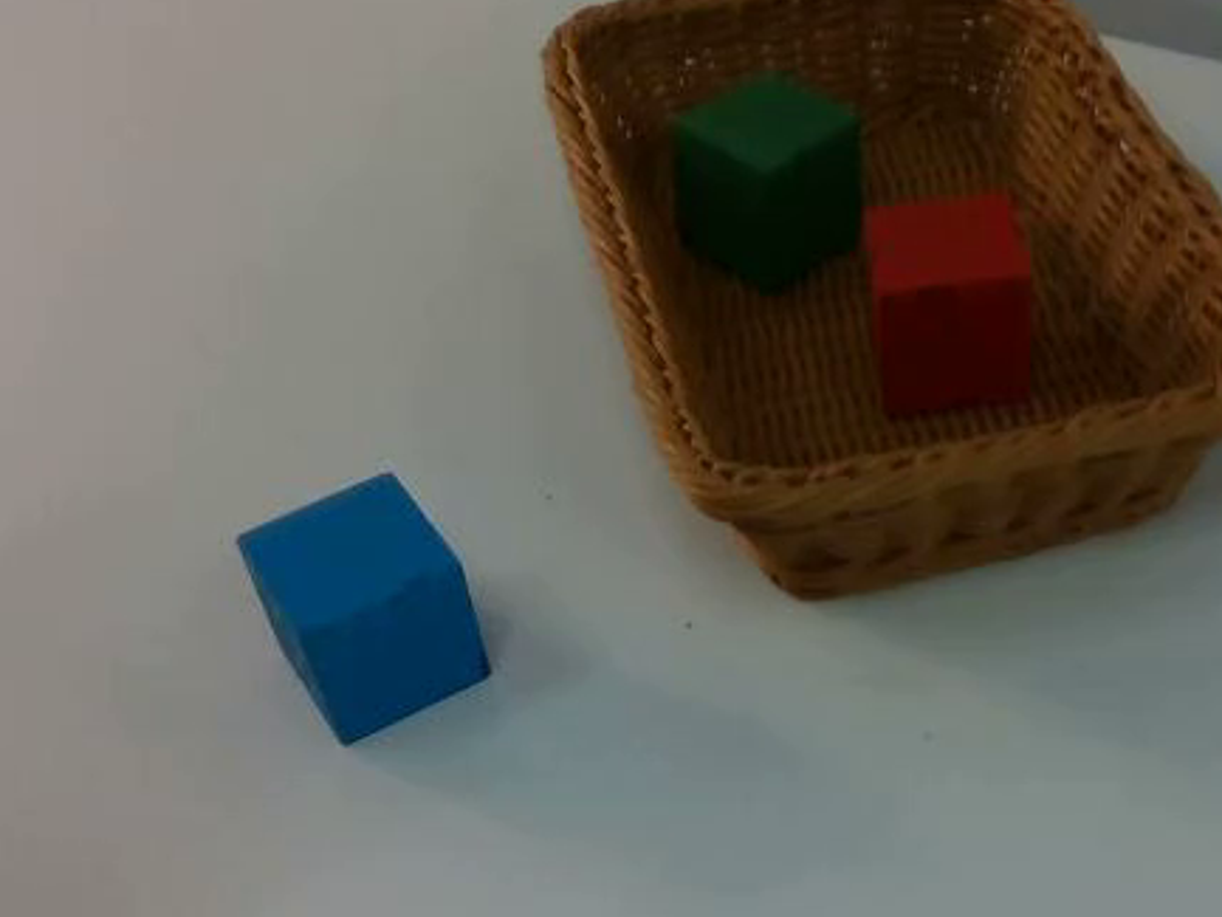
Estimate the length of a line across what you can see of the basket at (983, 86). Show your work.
True span ≈ 19.6 cm
Endpoints: (621, 332), (1198, 173)
Apparent span = √((1198 − 621)² + (332 − 173)²) = 599 px
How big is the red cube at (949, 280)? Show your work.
True span ≈ 6.7 cm
Endpoints: (940, 198), (963, 405)
Apparent span = √((963 − 940)² + (405 − 198)²) = 208 px
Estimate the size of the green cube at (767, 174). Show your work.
True span ≈ 7.5 cm
Endpoints: (767, 77), (767, 289)
Apparent span = 289 − 77 = 212 px
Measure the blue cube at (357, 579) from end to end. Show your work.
True span ≈ 6.6 cm
Endpoints: (319, 500), (419, 706)
Apparent span = √((419 − 319)² + (706 − 500)²) = 229 px
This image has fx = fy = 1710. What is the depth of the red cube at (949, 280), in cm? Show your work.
Distance from the camera = focal length × true span ÷ apparent span = 1710 × 6.7 ÷ 208 = 55.1 cm
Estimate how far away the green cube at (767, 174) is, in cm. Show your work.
Distance from the camera = focal length × true span ÷ apparent span = 1710 × 7.5 ÷ 212 = 60.5 cm
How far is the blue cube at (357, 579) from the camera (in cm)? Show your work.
Distance from the camera = focal length × true span ÷ apparent span = 1710 × 6.6 ÷ 229 = 49.3 cm
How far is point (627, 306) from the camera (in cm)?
53.7
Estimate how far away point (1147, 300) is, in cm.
57.6
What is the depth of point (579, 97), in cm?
61.4
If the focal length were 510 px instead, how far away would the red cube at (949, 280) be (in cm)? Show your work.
Distance from the camera = focal length × true span ÷ apparent span = 510 × 6.7 ÷ 208 = 16.4 cm
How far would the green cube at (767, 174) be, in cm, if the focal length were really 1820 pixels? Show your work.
Distance from the camera = focal length × true span ÷ apparent span = 1820 × 7.5 ÷ 212 = 64.4 cm
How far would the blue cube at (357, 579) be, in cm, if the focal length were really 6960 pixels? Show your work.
Distance from the camera = focal length × true span ÷ apparent span = 6960 × 6.6 ÷ 229 = 200.6 cm
